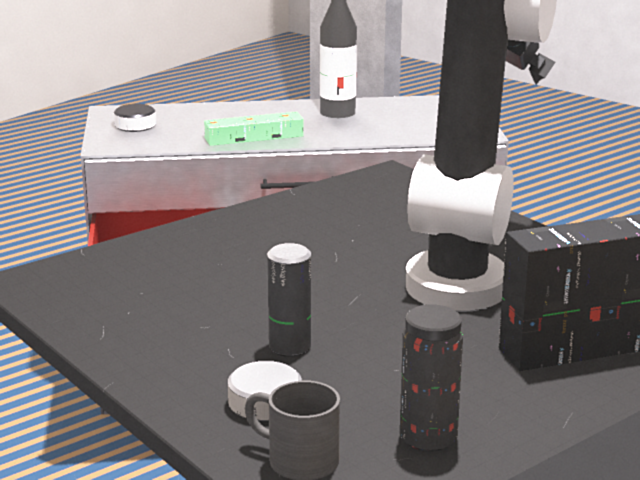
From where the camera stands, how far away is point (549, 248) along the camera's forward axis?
59.26 inches

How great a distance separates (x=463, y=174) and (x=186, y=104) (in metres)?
1.23

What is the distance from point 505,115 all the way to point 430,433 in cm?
325.2

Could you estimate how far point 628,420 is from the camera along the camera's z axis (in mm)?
1382

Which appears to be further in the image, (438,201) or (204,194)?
(204,194)

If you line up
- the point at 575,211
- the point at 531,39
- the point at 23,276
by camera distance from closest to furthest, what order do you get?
1. the point at 531,39
2. the point at 23,276
3. the point at 575,211

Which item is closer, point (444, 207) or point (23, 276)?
point (444, 207)

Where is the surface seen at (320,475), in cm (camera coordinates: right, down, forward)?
(0.1, 24.9, 135.6)

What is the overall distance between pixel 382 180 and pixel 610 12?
8.858 ft

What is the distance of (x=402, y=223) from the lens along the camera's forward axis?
1.98 m

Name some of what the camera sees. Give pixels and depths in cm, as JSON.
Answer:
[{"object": "mug", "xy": [300, 436], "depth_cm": 133.2}]

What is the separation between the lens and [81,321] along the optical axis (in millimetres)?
1679

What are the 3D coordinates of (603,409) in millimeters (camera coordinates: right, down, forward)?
(327, 196, 1484)

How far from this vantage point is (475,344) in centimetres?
162.5

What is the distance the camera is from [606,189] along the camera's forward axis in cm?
389.3

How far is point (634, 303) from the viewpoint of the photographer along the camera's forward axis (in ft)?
5.17

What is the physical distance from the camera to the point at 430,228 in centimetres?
169.7

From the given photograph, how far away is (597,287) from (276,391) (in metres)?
0.43
